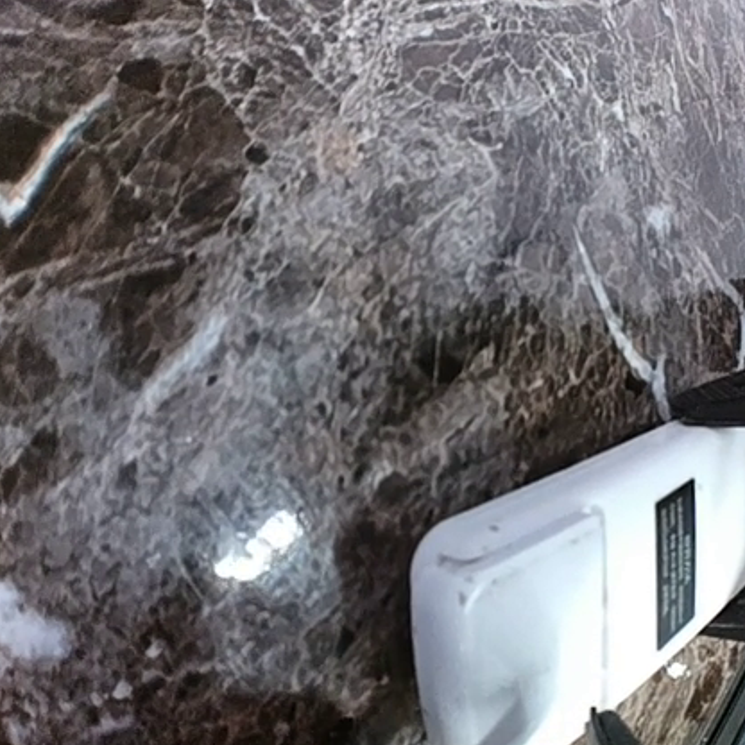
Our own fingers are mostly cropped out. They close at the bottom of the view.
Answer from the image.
the black label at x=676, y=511 depth along approach from fingertips:
4.3 cm
Up/down to aim the gripper at the black label (camera frame):
up
the black label lateral side vs the fingertips:
right
